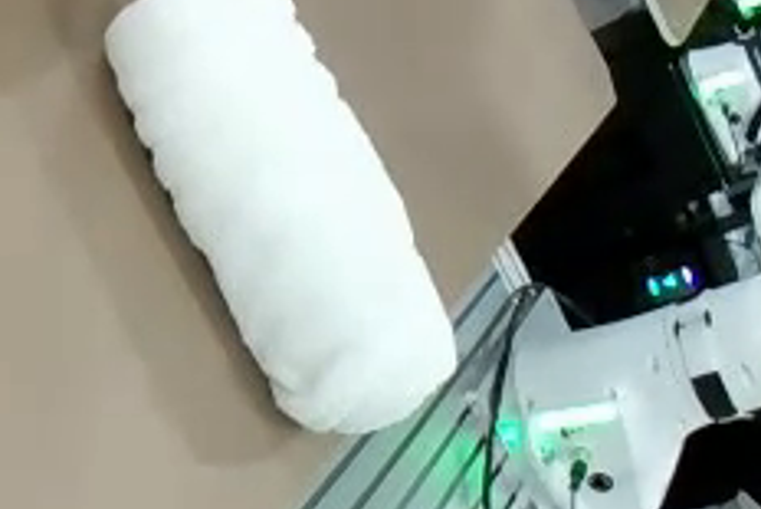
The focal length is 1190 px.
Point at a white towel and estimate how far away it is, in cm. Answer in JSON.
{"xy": [280, 178], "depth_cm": 48.3}
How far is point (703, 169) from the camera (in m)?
1.866
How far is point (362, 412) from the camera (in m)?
0.507
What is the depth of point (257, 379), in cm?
53.1
